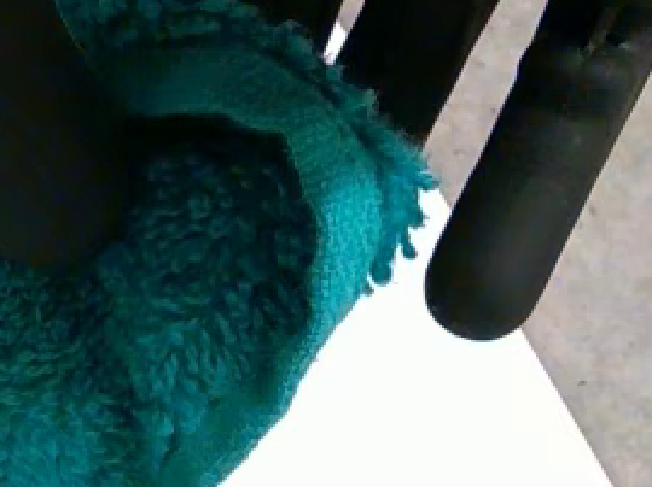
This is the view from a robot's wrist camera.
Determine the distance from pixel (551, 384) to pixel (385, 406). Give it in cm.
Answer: 26.7 centimetres.
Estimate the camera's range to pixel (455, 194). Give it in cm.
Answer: 72.4 centimetres.
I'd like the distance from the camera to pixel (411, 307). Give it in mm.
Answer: 572 millimetres.
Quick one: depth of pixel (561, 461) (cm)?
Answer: 65.2 centimetres.
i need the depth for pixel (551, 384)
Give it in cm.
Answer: 71.4 centimetres.
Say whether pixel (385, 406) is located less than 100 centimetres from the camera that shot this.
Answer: Yes.
